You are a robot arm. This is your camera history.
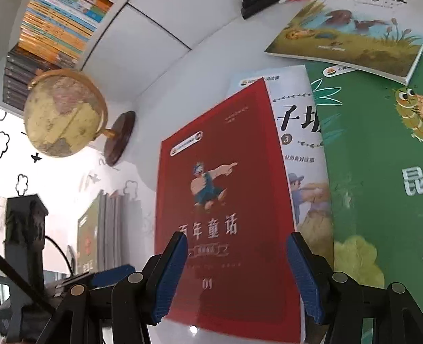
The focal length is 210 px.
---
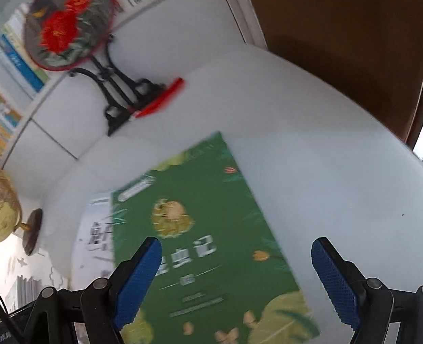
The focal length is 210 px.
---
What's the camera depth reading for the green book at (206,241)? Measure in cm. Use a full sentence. The z-distance from the camera to the green book at (206,241) is 16.9 cm.
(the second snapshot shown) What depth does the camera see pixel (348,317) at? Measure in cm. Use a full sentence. Pixel (348,317) appears at a camera distance of 5.3 cm.
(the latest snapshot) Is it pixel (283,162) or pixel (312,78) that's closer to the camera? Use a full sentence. Between pixel (283,162) and pixel (312,78), the one more in the foreground is pixel (283,162).
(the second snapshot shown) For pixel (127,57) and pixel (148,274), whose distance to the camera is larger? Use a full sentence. When pixel (127,57) and pixel (148,274) are compared by camera distance, the farther is pixel (127,57).
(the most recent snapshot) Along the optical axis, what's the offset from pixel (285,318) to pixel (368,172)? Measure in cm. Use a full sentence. From the viewpoint, pixel (368,172) is farther than pixel (285,318) by approximately 3.0 cm.
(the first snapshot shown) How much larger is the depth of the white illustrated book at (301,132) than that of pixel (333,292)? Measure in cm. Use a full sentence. Along the optical axis, the white illustrated book at (301,132) is offset behind pixel (333,292) by 9.0 cm.
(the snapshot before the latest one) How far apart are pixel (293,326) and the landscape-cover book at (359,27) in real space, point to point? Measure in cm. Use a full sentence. The distance from pixel (293,326) to the landscape-cover book at (359,27) is 26.4 cm.
